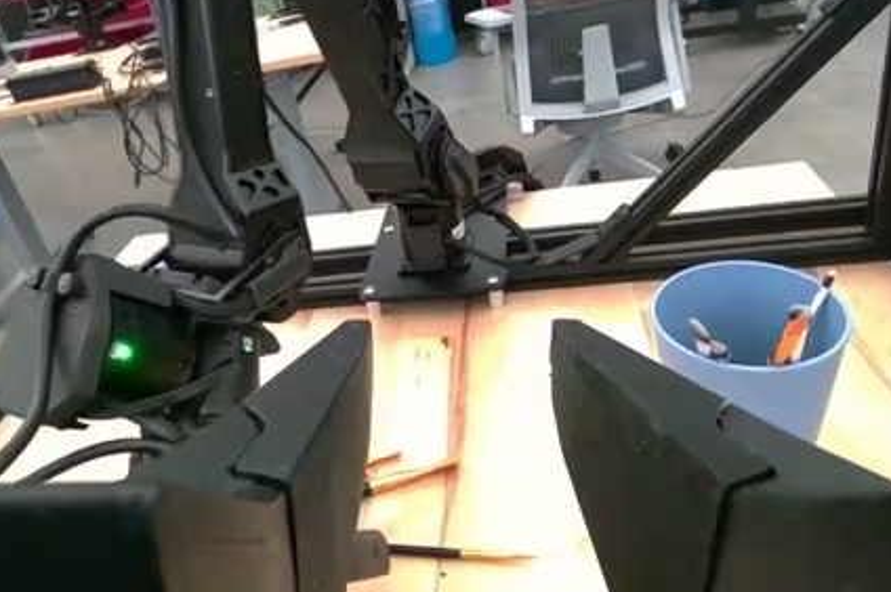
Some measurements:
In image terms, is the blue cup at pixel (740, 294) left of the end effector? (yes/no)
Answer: no
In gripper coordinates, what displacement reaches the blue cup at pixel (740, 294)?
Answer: 0.170 m right, 0.098 m down, 0.234 m forward
